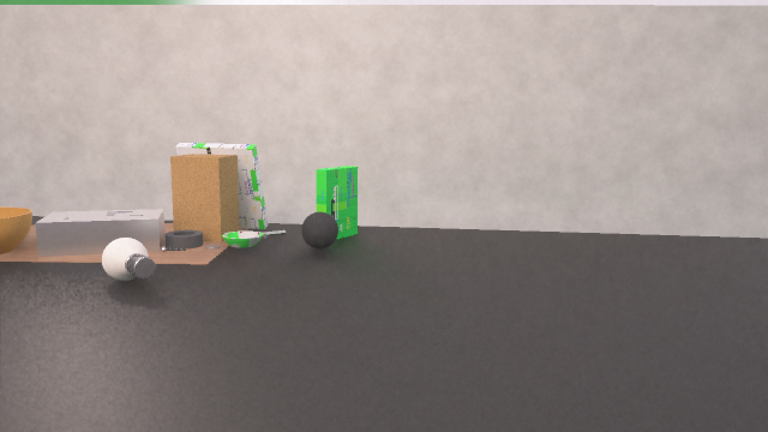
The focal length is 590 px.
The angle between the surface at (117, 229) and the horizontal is 90°.
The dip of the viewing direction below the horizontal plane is 10°.
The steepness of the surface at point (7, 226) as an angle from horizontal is 82°.
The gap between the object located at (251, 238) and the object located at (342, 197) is 85 millimetres.
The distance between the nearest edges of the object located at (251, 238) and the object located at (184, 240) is 30 millimetres.
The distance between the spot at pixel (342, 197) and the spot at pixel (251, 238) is 167 millimetres.
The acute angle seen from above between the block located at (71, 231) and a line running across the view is 16°.
